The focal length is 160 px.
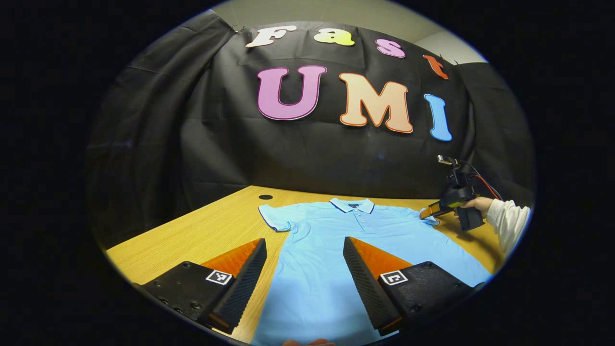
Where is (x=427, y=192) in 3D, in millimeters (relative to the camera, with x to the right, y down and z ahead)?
(588, 87, 587)

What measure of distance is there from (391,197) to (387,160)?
19.4 cm

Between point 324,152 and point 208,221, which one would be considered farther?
point 324,152

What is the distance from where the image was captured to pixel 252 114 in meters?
0.59

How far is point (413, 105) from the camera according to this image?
1.729 ft

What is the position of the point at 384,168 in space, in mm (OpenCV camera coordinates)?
(327, -41, 599)

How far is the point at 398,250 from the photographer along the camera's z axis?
0.25 metres

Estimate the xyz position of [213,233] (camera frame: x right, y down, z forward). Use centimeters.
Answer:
(-20.9, 14.1, 27.2)

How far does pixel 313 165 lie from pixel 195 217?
1.595ft

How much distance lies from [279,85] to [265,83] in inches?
2.78

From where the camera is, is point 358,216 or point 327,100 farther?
point 327,100

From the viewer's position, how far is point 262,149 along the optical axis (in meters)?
0.63

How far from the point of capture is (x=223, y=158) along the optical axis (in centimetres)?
62.7

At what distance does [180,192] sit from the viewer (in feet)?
2.06

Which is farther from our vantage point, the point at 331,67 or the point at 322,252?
the point at 331,67

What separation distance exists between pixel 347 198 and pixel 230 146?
22.70 inches

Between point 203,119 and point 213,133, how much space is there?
112 millimetres

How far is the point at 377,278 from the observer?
0.230 ft

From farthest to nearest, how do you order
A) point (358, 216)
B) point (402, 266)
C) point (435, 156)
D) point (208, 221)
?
1. point (435, 156)
2. point (358, 216)
3. point (208, 221)
4. point (402, 266)

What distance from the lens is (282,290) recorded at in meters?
0.16

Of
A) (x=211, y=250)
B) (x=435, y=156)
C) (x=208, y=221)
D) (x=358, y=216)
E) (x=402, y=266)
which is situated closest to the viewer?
(x=402, y=266)

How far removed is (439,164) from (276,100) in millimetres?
837

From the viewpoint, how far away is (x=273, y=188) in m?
0.70
